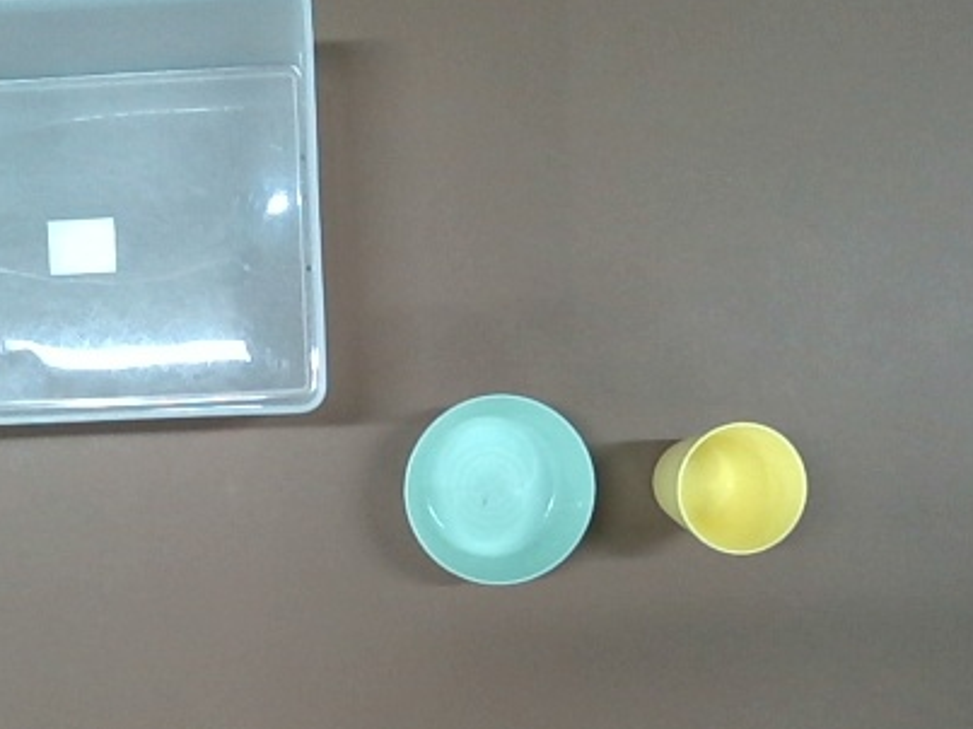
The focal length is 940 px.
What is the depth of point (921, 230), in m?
0.611
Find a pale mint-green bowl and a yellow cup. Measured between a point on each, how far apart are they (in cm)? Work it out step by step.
Pale mint-green bowl: at (498, 476), depth ~ 63.1 cm
Yellow cup: at (730, 483), depth ~ 59.6 cm
Difference in the image plane ~ 14.3 cm
Depth difference = 63.1 - 59.6 = 3.5 cm
Straight-line distance = sqrt(difference in the image plane**2 + depth difference**2) = sqrt(14.3**2 + 3.5**2) = 14.7 cm
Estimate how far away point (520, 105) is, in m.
0.610
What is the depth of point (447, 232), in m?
0.618
